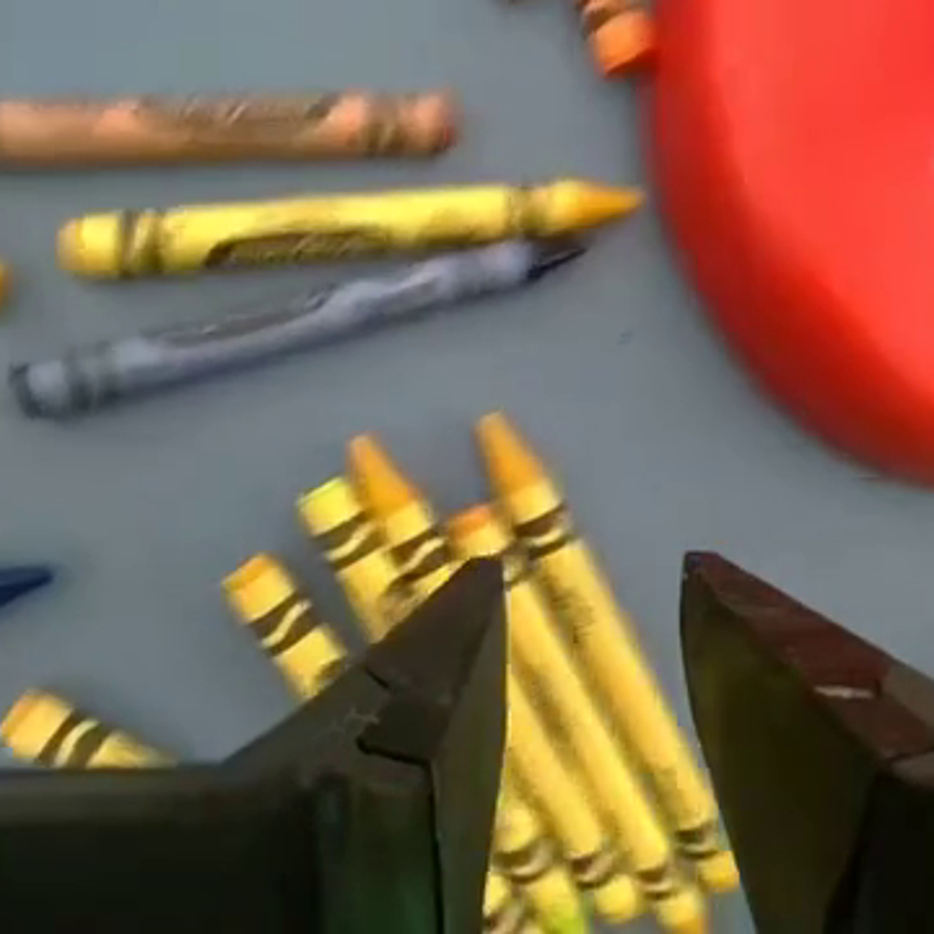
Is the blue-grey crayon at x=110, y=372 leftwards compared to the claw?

yes

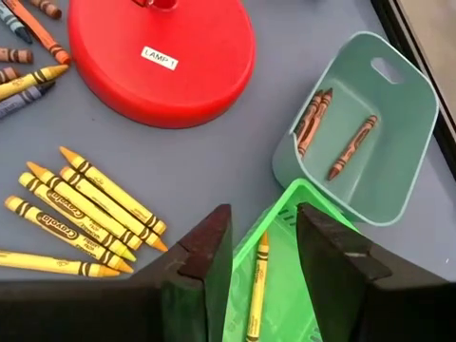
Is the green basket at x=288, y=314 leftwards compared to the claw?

no

